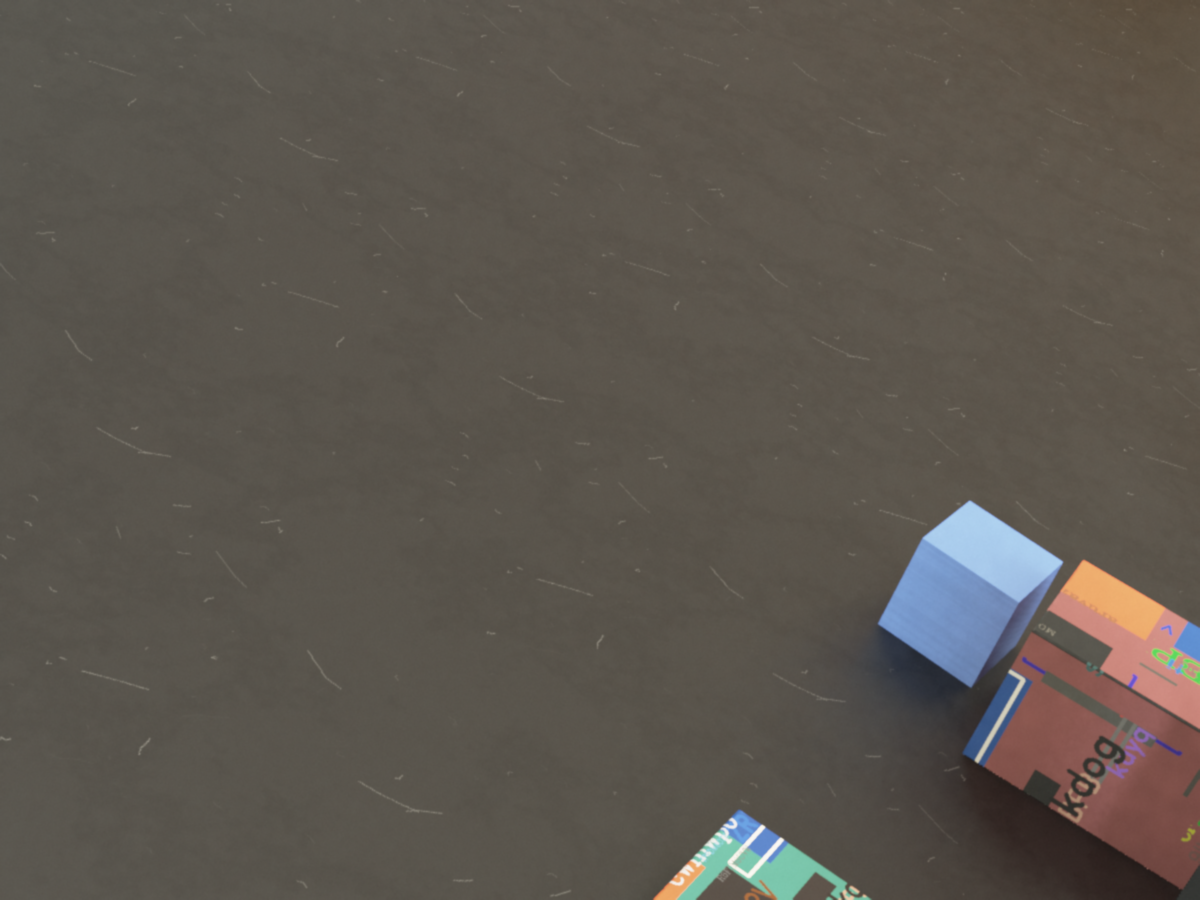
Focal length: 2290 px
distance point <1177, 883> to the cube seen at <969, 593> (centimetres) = 15.2
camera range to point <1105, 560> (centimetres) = 116.3
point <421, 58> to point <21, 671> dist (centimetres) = 62.9
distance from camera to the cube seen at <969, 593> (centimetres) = 101.7
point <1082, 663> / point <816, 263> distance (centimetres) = 43.5
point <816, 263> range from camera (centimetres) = 132.6
